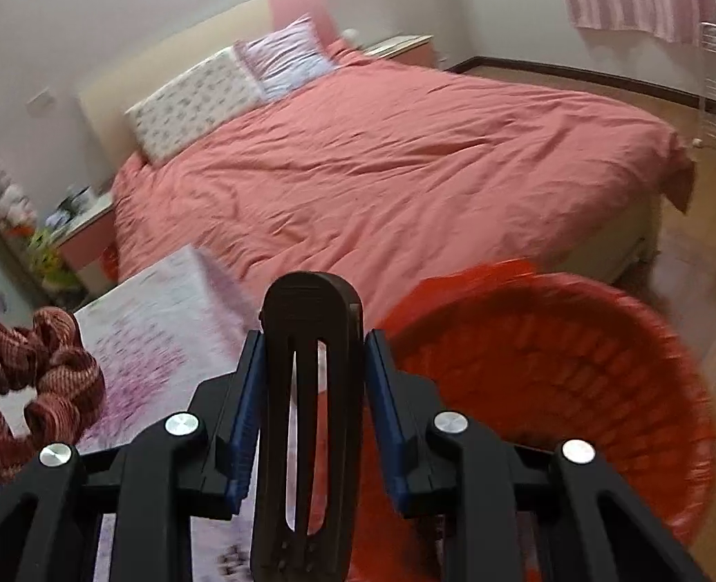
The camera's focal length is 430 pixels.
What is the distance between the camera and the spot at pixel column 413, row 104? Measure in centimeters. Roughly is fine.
134 cm
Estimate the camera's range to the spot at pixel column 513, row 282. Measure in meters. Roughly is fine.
0.32 m
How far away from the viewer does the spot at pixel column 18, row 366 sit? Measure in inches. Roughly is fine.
5 in
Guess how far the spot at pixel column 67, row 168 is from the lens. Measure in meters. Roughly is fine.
1.86 m
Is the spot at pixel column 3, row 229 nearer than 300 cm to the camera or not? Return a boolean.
true
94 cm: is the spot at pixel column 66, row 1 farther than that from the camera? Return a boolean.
true
